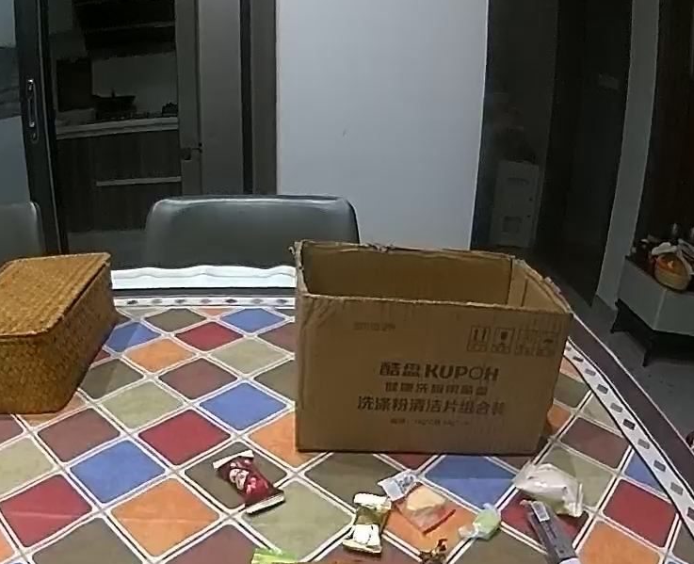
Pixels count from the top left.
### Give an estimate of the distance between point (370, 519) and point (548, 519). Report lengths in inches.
Straight line: 5.7 in.

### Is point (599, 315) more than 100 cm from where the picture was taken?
yes

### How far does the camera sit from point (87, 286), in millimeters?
I'd say 629 mm.

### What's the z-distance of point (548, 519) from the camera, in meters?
The camera is 0.412 m from point (548, 519).

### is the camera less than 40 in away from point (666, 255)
no

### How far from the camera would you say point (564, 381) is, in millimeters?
668 mm from the camera.

